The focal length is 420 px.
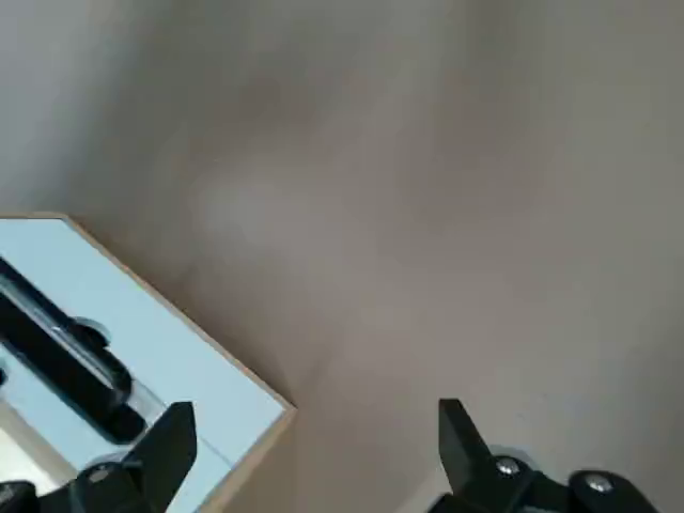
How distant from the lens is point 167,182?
1.423 ft

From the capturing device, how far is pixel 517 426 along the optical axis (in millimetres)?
367

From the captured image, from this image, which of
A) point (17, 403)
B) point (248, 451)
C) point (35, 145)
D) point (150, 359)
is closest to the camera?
point (17, 403)

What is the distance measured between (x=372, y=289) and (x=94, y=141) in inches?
13.60

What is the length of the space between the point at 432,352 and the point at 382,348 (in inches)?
1.83

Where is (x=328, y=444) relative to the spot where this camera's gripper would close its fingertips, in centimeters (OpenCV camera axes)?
(-0.6, 13.1, 25.7)

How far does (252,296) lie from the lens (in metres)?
0.420

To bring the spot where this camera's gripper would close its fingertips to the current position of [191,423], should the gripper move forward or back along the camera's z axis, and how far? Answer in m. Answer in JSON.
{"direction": "back", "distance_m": 0.020}

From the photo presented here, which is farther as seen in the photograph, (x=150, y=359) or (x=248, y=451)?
(x=150, y=359)

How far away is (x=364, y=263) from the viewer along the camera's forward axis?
1.276ft

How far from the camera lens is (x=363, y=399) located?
1.312ft

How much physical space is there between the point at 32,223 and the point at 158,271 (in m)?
0.131

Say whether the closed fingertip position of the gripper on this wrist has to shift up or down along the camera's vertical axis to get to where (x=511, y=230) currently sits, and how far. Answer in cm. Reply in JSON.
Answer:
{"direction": "up", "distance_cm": 7.9}

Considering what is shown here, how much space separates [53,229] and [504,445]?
496 mm

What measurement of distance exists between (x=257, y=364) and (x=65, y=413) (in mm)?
182

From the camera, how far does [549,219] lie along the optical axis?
347 millimetres

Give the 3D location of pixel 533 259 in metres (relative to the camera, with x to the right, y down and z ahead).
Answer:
(0.163, 0.001, 0.353)

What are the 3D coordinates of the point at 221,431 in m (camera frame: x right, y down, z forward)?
(-0.098, 0.140, 0.333)

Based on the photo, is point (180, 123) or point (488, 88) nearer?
point (488, 88)

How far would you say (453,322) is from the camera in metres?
0.373

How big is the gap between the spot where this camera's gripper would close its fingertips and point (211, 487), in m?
0.184

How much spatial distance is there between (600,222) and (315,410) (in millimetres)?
309

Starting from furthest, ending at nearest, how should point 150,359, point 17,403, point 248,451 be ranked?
point 150,359 > point 248,451 > point 17,403

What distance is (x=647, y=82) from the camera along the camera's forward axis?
322mm

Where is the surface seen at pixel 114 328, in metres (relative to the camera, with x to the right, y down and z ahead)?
(-0.200, 0.062, 0.360)

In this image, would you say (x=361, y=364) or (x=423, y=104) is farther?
(x=361, y=364)

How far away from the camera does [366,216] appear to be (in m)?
0.385
